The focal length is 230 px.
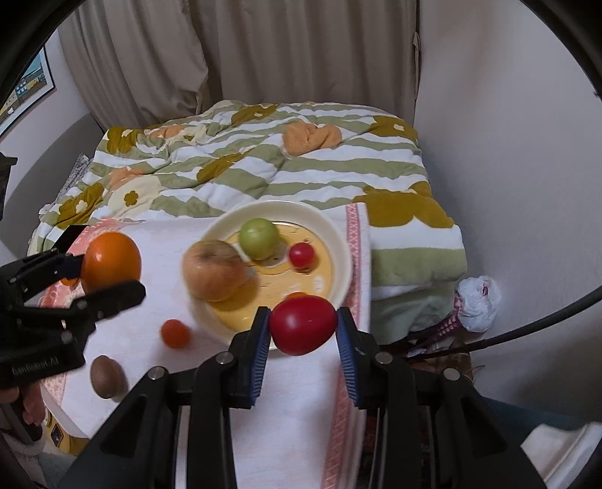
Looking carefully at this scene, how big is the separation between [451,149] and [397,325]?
0.674 metres

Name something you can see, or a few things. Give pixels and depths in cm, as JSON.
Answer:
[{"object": "large apple", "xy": [215, 269], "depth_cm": 21.6}, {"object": "red tomato-like fruit", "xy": [303, 324], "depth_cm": 10.3}, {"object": "white cloth", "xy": [301, 414], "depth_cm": 19.2}]

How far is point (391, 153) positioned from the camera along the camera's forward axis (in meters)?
0.675

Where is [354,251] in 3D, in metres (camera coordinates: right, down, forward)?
(0.066, -0.007, 0.288)

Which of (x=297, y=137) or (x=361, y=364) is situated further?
(x=297, y=137)

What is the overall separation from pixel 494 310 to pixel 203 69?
61.26 inches

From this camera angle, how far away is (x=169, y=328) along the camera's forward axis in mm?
223

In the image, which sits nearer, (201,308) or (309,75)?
(201,308)

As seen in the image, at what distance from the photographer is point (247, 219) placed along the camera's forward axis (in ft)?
1.027

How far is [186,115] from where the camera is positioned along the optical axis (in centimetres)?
110.0

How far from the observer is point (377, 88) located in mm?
994

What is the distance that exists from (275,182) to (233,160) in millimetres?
190

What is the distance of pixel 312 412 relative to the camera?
0.628 ft

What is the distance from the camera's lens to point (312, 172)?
0.688 meters

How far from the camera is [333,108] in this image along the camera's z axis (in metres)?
0.945

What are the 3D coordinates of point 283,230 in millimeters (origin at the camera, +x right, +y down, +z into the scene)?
(-25, -36, 313)

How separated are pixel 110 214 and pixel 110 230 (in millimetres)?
475

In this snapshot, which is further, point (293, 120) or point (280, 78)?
point (280, 78)
